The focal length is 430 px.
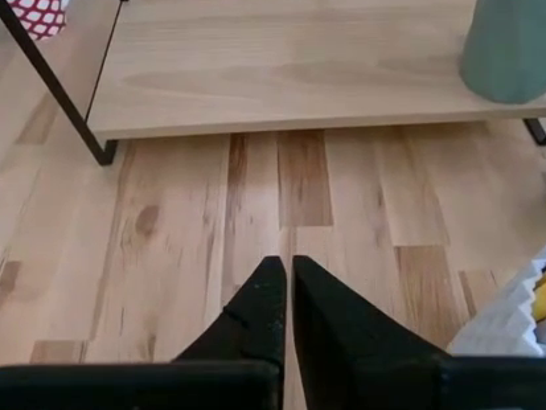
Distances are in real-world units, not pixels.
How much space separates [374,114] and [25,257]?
1.006ft

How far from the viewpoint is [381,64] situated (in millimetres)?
391

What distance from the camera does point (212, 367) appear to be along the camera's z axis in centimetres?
3.6

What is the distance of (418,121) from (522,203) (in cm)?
10.8

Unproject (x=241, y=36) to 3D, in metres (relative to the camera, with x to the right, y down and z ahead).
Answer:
(-0.032, -0.166, 0.420)

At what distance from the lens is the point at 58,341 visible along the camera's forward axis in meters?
0.30

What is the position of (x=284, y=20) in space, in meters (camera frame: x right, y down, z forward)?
(0.011, -0.187, 0.434)

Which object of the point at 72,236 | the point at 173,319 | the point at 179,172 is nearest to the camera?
the point at 173,319

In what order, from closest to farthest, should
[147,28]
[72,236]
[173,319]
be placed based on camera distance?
[173,319] → [72,236] → [147,28]

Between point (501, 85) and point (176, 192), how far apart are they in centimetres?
27.8

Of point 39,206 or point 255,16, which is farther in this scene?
point 255,16

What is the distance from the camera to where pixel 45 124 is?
0.42m

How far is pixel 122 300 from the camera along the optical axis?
0.32 meters

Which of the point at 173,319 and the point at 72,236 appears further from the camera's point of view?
the point at 72,236

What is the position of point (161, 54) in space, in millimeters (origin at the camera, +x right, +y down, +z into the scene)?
(-108, -145, 407)

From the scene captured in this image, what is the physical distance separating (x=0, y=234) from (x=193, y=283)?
6.89 inches

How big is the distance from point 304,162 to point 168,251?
144 millimetres

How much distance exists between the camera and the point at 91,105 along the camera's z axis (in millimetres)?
369

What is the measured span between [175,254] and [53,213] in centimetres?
11.9

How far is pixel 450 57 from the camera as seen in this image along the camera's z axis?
394mm

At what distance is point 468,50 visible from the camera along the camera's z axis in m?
0.36

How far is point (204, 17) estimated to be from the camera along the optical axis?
0.44 meters

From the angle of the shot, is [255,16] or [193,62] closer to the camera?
[193,62]
